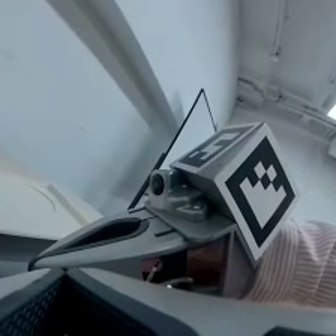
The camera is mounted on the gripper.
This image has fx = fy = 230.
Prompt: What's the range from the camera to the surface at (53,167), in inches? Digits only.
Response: 44.2

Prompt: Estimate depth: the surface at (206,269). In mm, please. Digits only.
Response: 155

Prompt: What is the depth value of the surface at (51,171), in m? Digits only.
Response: 1.127

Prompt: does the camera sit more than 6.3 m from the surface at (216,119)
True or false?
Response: False

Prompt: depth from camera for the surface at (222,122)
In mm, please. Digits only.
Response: 3977

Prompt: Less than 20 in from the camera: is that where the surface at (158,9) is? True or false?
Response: False

